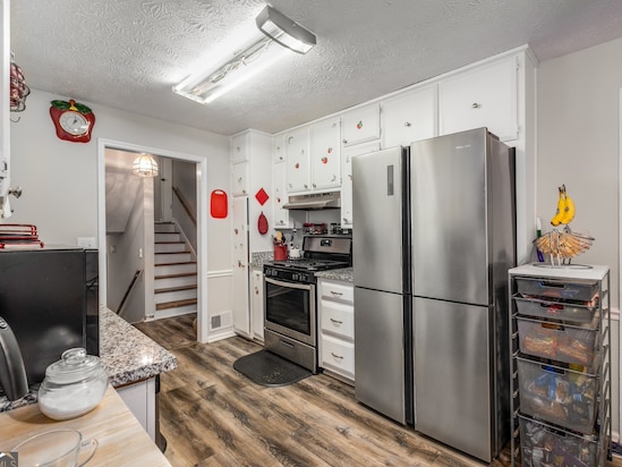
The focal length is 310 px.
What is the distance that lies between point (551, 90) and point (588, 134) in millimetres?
401

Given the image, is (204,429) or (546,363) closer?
(546,363)

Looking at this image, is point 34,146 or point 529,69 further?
point 34,146

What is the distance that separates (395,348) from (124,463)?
1837mm

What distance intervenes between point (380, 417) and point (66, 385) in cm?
208

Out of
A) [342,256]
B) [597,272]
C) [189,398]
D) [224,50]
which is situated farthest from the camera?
[342,256]

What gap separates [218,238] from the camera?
3.86m

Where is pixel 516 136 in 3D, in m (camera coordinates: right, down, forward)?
(1.35, -0.64, 2.08)

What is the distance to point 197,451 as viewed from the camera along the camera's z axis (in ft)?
6.29

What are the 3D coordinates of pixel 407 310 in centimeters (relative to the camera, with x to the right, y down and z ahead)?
(65, 52, 212)

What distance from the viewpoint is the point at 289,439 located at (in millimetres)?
2023

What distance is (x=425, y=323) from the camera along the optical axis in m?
2.01

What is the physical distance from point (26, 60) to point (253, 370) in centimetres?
298

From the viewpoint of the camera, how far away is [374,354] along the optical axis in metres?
2.29

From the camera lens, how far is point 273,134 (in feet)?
12.8

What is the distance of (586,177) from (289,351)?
278cm

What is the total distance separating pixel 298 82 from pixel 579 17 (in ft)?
5.80

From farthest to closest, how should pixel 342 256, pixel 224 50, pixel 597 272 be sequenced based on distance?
1. pixel 342 256
2. pixel 224 50
3. pixel 597 272

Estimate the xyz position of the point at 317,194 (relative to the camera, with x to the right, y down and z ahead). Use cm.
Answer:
(8, -43, 345)

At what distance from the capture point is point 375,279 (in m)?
2.28

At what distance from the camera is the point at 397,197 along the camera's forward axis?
2154 mm

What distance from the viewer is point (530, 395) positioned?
1748mm
